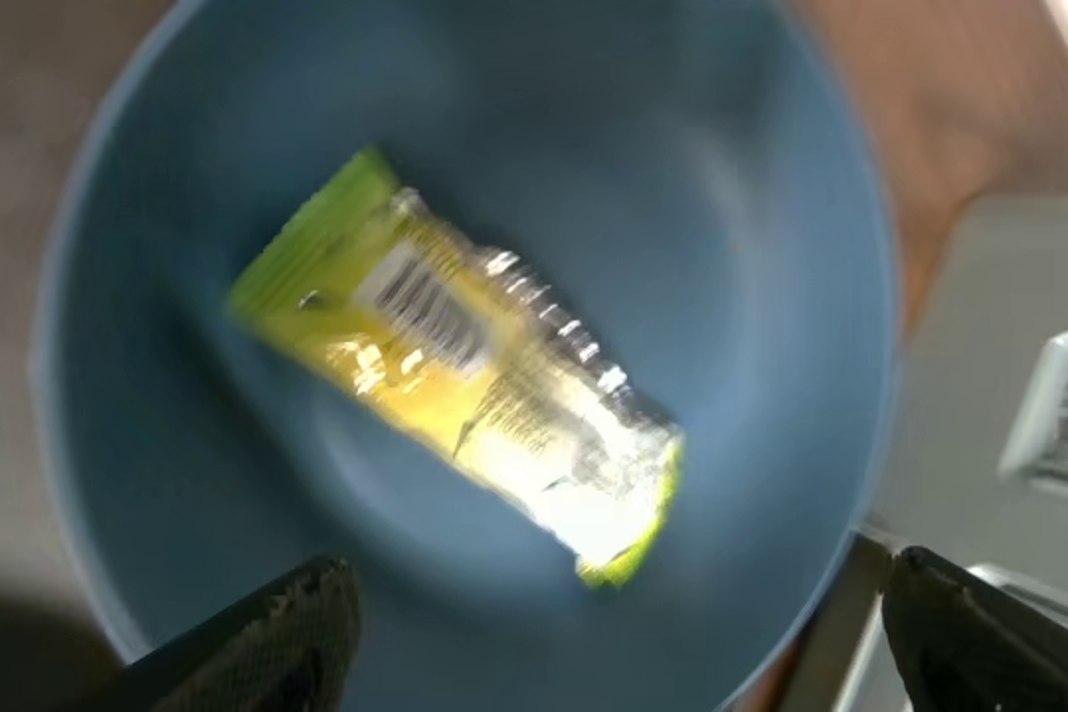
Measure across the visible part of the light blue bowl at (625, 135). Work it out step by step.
Actual span ≈ 19.8 cm
Edges: (38, 356), (892, 356)
Span in the image = 892 − 38 = 854 px
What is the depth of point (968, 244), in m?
0.287
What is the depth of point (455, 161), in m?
0.162
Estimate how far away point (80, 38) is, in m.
0.127
